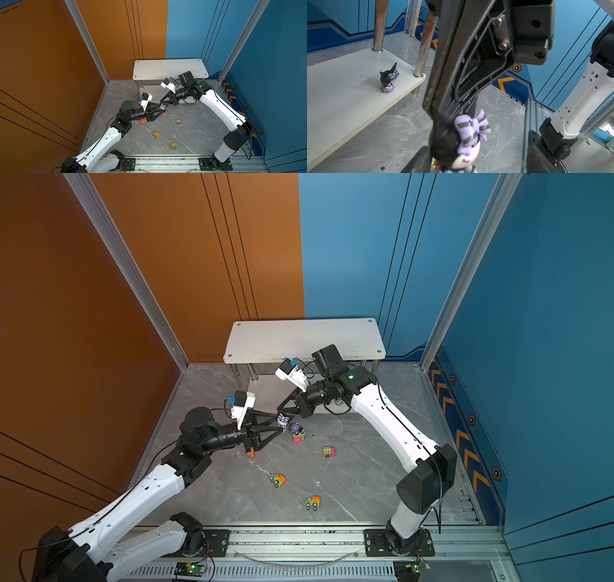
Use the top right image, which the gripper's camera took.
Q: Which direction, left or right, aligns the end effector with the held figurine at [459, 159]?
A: Compared with the jaws, the held figurine at [459, 159] is off to the left.
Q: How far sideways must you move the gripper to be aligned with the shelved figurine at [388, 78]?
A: The TCP must translate sideways to align with the shelved figurine at [388, 78], by 20.7 centimeters to the left.
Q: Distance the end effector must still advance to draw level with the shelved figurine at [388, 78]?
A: Along where the gripper points, the separation between its tips and the shelved figurine at [388, 78] is 25.0 centimeters.
